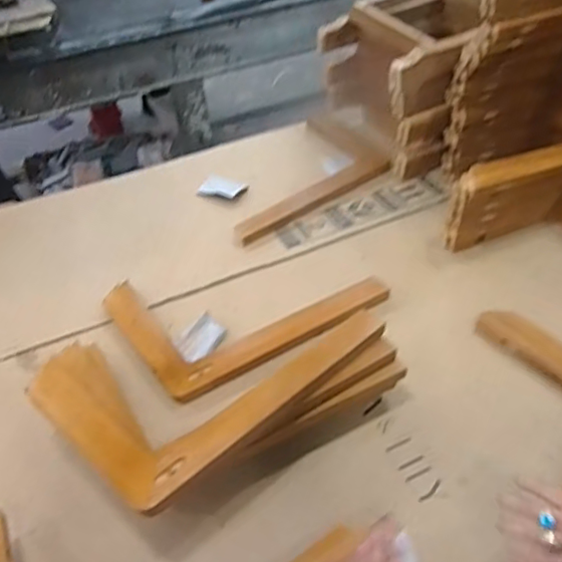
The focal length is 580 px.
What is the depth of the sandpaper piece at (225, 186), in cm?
139.4
